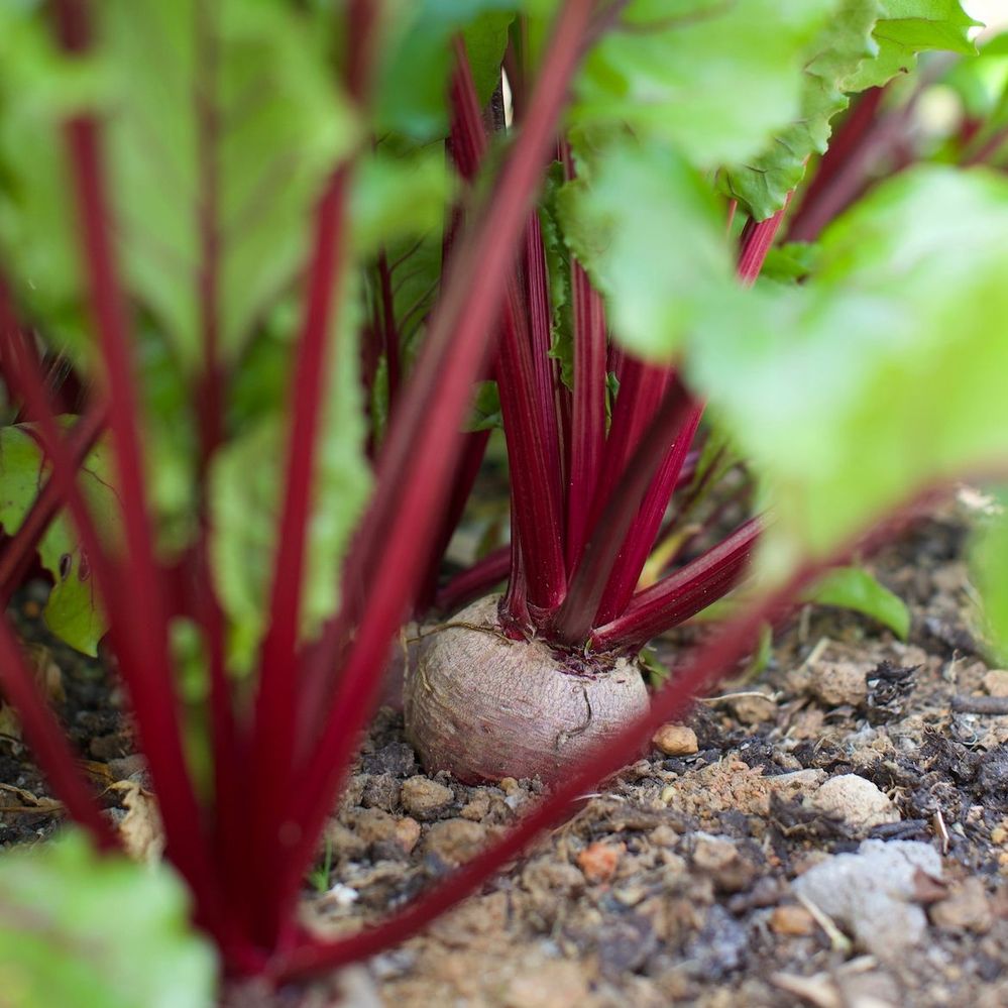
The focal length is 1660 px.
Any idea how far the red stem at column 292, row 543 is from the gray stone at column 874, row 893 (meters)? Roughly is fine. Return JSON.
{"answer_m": 0.17}

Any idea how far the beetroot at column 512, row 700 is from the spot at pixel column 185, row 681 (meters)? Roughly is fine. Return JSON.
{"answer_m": 0.14}

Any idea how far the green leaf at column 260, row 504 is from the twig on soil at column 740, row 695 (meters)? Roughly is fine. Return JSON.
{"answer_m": 0.23}

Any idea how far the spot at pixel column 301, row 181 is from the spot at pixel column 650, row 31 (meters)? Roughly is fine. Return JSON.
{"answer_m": 0.09}

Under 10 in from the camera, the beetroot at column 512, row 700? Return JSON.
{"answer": false}

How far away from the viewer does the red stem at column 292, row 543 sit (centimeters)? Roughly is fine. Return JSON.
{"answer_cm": 32}

